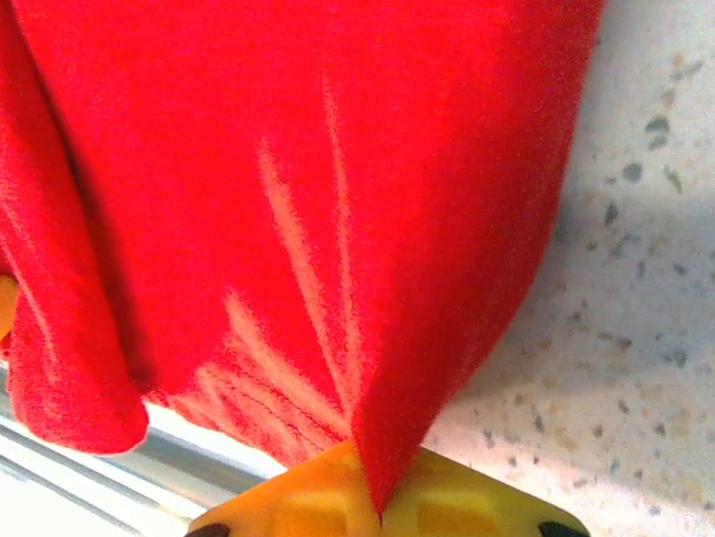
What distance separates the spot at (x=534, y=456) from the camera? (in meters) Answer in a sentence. Measured from the camera, the spot at (x=534, y=456) is 0.10 meters away.
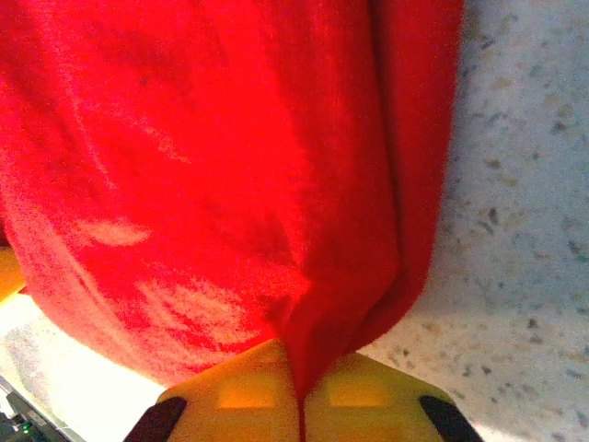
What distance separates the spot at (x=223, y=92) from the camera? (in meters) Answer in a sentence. Measured from the camera, the spot at (x=223, y=92) is 0.07 meters away.
